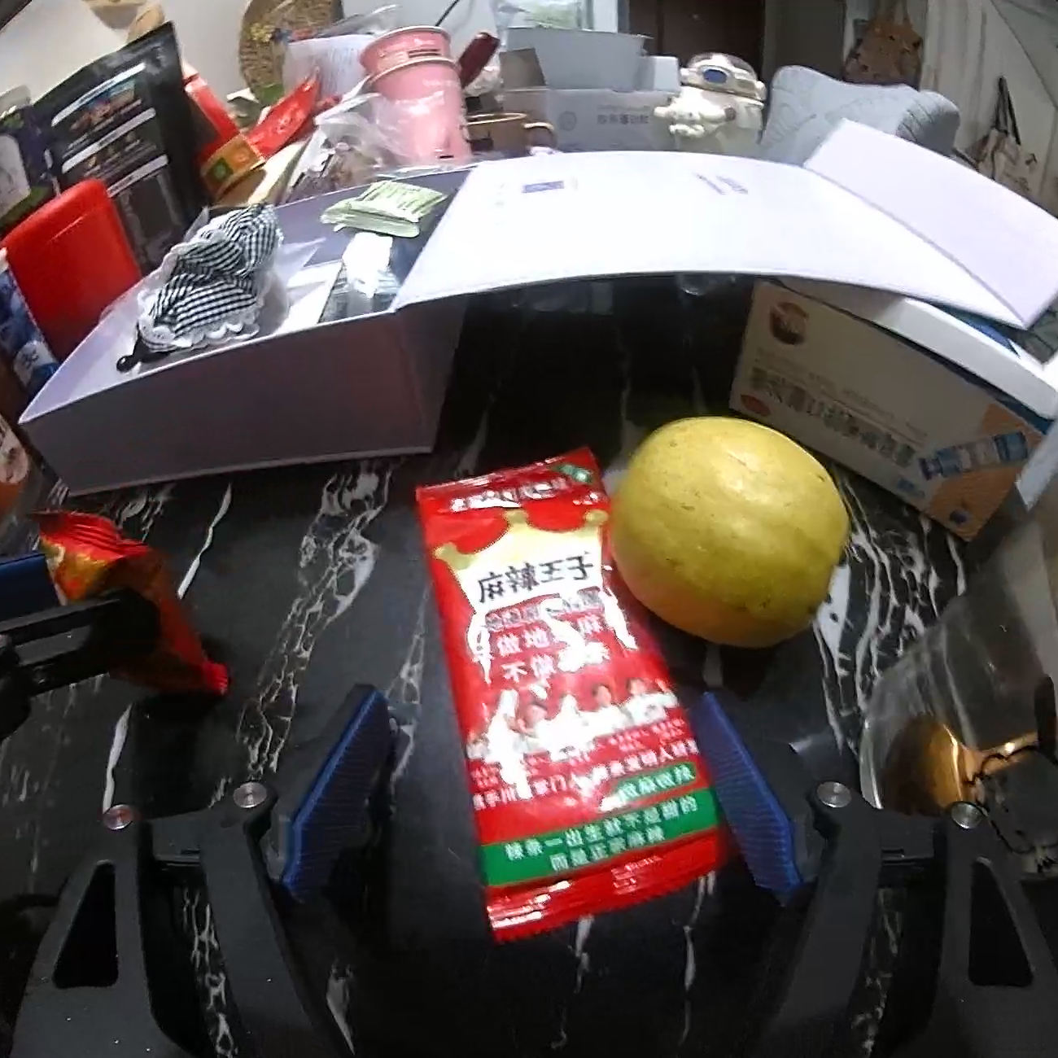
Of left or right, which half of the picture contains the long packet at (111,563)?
left
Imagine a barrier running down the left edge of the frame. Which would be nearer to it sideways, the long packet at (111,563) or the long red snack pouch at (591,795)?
the long packet
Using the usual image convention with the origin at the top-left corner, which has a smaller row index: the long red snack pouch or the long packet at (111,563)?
the long packet
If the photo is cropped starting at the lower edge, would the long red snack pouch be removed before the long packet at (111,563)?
yes
